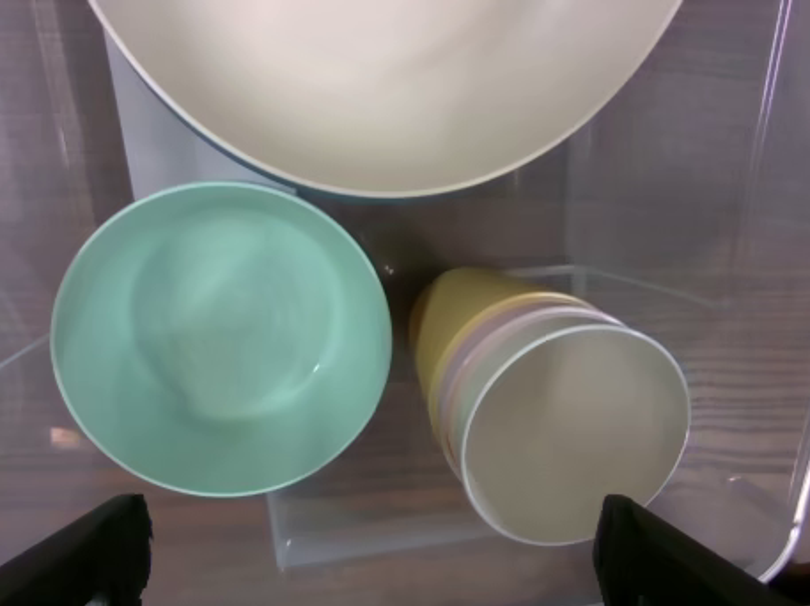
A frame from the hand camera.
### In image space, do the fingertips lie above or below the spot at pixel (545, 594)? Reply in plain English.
The fingertips appear above the spot at pixel (545, 594) in the image.

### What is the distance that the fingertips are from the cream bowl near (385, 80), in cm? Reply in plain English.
The distance from the fingertips to the cream bowl near (385, 80) is 20.4 cm.

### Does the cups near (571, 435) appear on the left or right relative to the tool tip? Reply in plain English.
Relative to the end effector, the cups near (571, 435) falls on the right.

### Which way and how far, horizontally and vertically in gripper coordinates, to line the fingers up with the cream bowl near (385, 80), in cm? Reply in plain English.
To center the cream bowl near (385, 80) on the tool axis, the gripper moves 0.4 cm to the right and 5.6 cm up.

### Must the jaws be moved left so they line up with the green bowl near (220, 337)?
yes

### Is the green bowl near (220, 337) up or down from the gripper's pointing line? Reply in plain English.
To aim directly at the green bowl near (220, 337), the end effector must shift, in its own frame, down.

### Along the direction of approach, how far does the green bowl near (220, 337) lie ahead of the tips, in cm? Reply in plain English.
The approach-axis offset between the TCP and the green bowl near (220, 337) is 17.3 cm.

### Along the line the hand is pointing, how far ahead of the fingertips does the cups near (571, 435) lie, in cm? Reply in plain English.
Looking down the gripper's axis, the fingertips are behind the cups near (571, 435) by 8.4 cm.

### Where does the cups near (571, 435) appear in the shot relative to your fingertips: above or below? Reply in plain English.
In the shot, the cups near (571, 435) is above the fingertips.

